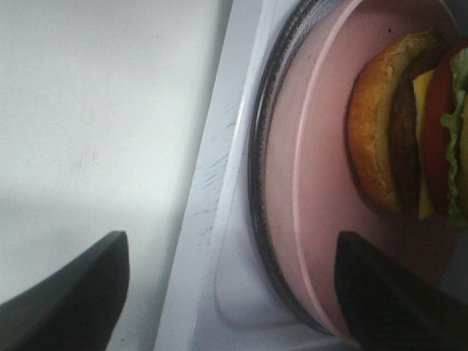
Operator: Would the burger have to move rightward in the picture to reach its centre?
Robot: no
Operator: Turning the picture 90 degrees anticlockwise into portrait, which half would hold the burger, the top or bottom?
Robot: top
